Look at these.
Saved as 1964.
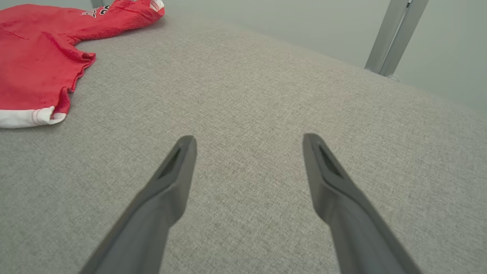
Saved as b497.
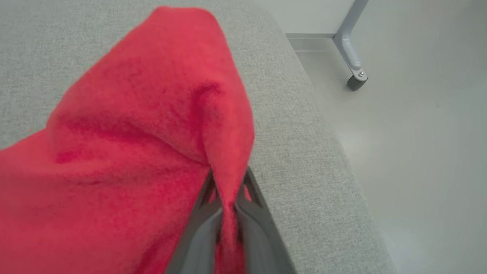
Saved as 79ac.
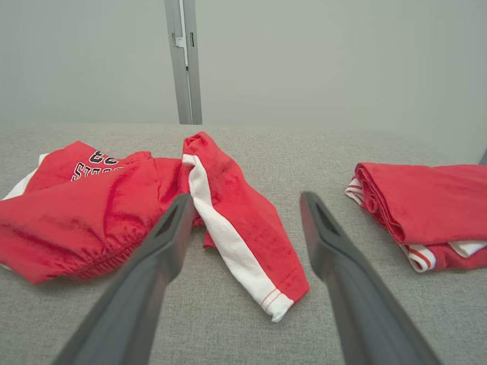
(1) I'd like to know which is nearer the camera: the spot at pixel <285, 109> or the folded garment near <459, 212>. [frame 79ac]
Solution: The folded garment near <459, 212>.
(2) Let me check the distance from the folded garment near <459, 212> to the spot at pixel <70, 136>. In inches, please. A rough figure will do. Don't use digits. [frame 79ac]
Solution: Twenty-two inches.
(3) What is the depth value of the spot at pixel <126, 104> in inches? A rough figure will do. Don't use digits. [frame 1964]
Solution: Eleven inches.
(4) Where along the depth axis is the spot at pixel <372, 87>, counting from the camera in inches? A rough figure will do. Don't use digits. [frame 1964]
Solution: Fourteen inches.
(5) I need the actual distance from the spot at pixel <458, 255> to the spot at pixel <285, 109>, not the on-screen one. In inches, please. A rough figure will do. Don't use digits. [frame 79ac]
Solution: Twenty-six inches.
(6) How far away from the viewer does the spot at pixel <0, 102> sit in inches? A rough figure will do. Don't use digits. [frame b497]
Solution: Seven inches.
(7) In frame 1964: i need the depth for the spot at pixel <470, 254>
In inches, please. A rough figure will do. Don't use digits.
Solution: Seven inches.
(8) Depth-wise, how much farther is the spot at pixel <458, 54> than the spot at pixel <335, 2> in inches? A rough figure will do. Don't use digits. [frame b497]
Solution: Fourteen inches.
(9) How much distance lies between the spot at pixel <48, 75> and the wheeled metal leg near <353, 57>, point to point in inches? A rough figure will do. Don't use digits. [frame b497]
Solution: Thirty-five inches.
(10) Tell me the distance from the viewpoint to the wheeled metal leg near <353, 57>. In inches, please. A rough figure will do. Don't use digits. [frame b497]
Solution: Thirty-four inches.
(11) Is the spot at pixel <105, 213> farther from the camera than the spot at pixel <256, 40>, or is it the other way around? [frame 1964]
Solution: The spot at pixel <256, 40>.
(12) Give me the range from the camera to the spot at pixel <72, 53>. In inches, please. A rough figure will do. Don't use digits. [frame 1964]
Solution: Thirteen inches.
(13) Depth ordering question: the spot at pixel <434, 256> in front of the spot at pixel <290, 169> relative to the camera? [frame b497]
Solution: No.
